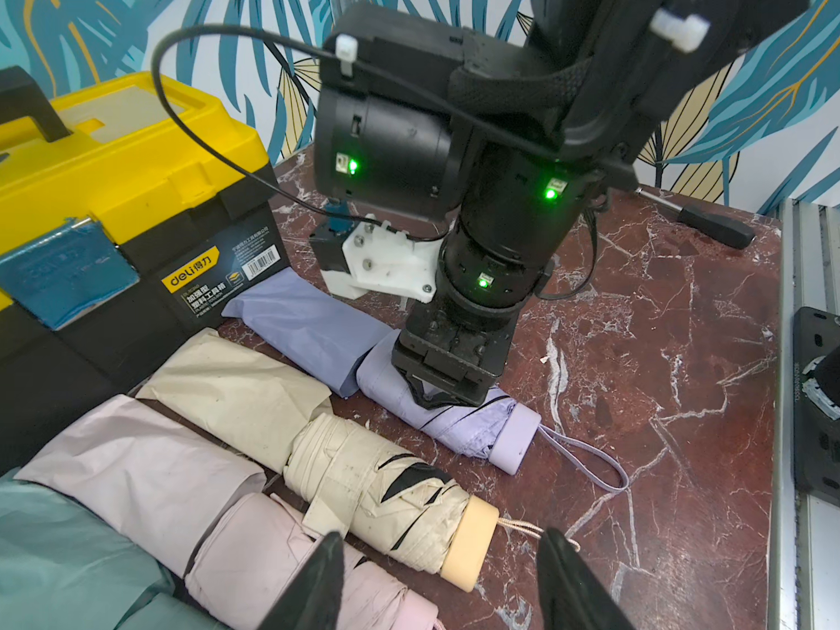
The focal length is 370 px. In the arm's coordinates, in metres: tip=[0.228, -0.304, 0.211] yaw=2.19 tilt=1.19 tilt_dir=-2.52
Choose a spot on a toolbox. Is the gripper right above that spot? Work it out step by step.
Toolbox: at (88, 237)
Spot straight below the gripper: (444, 625)
Error right in the image ≈ -0.253 m
Error up in the image ≈ 0.199 m
Image right, in the arm's axes = (cos(yaw), sin(yaw)) = (cos(2.19), sin(2.19)) = (-0.580, 0.814)
Image up, in the arm's axes = (-sin(yaw), cos(yaw)) = (-0.814, -0.580)
Move = error right × image right + error up × image up = -0.253 × (-0.580, 0.814) + 0.199 × (-0.814, -0.580) = (-0.015, -0.321) m
New position = tip + move = (0.228, -0.304) + (-0.015, -0.321) = (0.213, -0.625) m
Length of the move = √((-0.015)² + (-0.321)²) = 0.321 m
Lined up (within 0.02 m)? 0.321 ≥ 0.02, so no
